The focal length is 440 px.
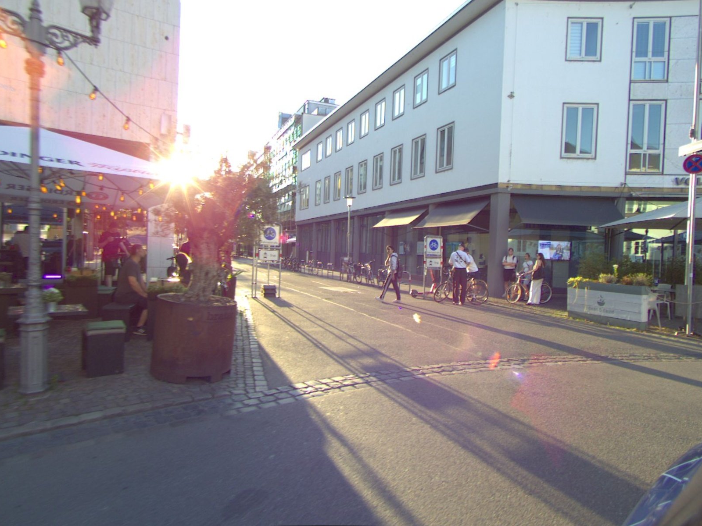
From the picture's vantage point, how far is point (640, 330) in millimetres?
9971

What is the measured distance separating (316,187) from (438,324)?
95.0ft

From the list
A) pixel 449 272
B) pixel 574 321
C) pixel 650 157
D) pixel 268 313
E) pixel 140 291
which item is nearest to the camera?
pixel 140 291

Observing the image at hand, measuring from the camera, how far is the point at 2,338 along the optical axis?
418cm

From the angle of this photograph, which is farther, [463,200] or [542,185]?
[463,200]

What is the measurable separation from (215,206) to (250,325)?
4.09 metres

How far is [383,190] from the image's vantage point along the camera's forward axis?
2535 cm

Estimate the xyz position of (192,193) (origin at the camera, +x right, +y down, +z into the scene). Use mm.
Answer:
(-1659, -697, 4464)

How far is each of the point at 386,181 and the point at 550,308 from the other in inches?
539

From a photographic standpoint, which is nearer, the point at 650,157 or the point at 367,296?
the point at 367,296

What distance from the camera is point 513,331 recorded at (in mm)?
8819

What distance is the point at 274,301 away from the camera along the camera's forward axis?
11.7m

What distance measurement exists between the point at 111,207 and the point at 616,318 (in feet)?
37.8

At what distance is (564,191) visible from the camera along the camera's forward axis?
659 inches

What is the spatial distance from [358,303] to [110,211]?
661 centimetres

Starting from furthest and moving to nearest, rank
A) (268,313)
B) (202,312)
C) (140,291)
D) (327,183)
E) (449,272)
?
(327,183) > (449,272) > (268,313) > (140,291) > (202,312)

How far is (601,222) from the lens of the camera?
15.8m

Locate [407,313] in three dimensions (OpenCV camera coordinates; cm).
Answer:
(137, 118, 1070)

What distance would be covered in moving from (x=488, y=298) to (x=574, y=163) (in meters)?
6.15

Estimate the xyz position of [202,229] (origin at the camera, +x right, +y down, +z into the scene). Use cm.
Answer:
(-175, -38, 501)

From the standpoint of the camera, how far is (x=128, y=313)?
642 cm

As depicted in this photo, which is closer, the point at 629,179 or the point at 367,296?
the point at 367,296

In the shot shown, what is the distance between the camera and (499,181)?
16561mm
